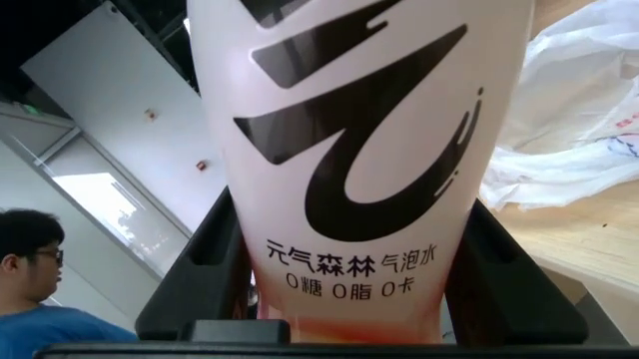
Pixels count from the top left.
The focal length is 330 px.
Say the depth of pixel 449,202. I need it in centimeters. Format: JSON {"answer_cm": 6.7}
Checking: how far is pixel 446,289 from my camera right now? I need it in centimeters. Format: JSON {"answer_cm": 9.7}
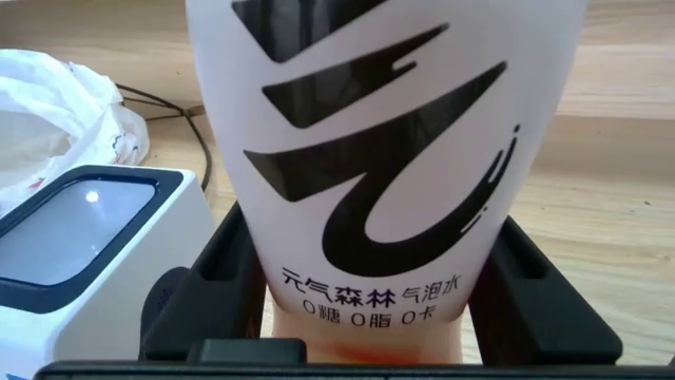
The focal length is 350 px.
Say the depth of the bottle at pixel 385,158. I need it in centimeters. Format: JSON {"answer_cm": 5.5}
Checking: how far is pixel 537,127 from my camera right now? I need it in centimeters. Format: JSON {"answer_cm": 6.0}
